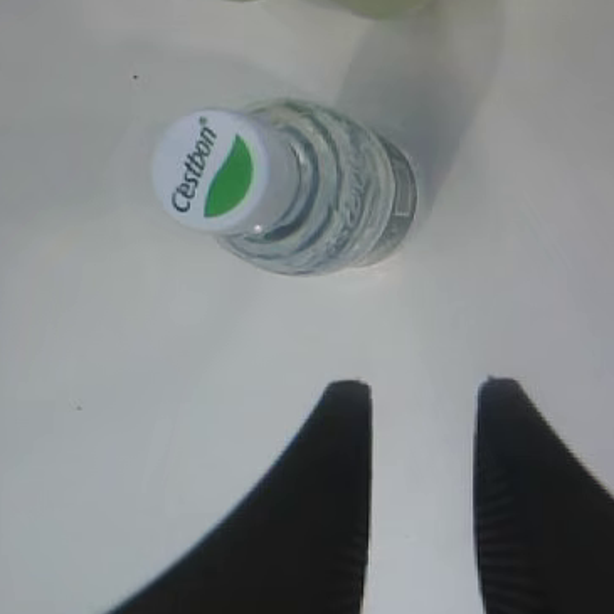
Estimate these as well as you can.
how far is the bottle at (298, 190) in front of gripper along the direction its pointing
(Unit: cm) 10.9
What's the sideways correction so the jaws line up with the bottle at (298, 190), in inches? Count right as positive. -1.3
